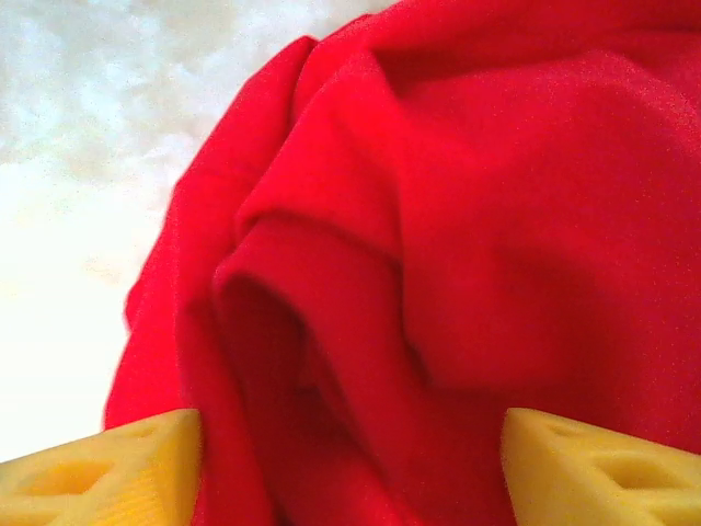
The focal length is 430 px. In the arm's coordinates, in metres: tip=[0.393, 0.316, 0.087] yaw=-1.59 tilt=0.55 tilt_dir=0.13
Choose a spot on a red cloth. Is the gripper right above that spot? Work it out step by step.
Red cloth: pixel (500, 282)
Going straight down, the gripper lands at: (369, 376)
Error right in the image ≈ 0.032 m
Error up in the image ≈ 0.032 m
Image right, in the arm's axes = (cos(yaw), sin(yaw)) = (cos(-1.59), sin(-1.59)) = (-0.019, -1.000)
Image up, in the arm's axes = (-sin(yaw), cos(yaw)) = (1.000, -0.019)
Move = error right · image right + error up · image up = 0.032 · (-0.019, -1.000) + 0.032 · (1.000, -0.019) = (0.031, -0.033) m
New position = tip + move = (0.393, 0.316) + (0.031, -0.033) = (0.424, 0.283) m
Length of the move = √(0.031² + (-0.033)²) = 0.045 m
Lined up (within 0.02 m)? 0.045 ≥ 0.02, so no
